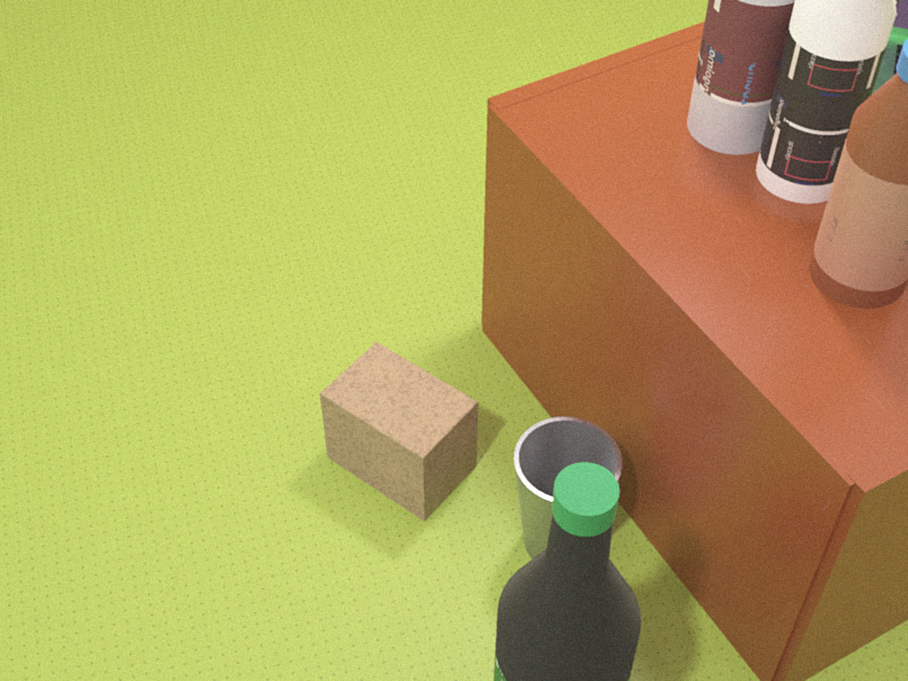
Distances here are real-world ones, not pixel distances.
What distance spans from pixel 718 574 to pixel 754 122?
0.299 meters

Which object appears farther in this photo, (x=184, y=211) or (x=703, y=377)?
(x=184, y=211)

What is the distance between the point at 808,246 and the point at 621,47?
0.594m

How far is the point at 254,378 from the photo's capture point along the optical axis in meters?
1.017

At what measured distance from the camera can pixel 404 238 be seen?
1126 mm

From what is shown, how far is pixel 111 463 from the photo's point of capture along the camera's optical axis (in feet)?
3.149

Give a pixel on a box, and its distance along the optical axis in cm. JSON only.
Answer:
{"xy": [400, 429], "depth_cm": 88.3}

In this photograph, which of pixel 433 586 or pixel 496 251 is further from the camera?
pixel 496 251

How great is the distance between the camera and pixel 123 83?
50.32 inches

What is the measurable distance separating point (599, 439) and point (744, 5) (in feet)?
0.976

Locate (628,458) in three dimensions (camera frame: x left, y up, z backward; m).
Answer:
(-0.124, -0.084, -0.893)

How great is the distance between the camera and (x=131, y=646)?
85.7 cm

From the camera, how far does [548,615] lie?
24.69 inches

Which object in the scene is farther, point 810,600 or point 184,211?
point 184,211

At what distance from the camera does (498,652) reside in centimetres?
67.5

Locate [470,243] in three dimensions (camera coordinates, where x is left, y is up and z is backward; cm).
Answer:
(-1.5, 8.7, -112.3)

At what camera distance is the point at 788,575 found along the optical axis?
0.755 metres

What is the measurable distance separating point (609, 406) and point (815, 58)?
28.0cm
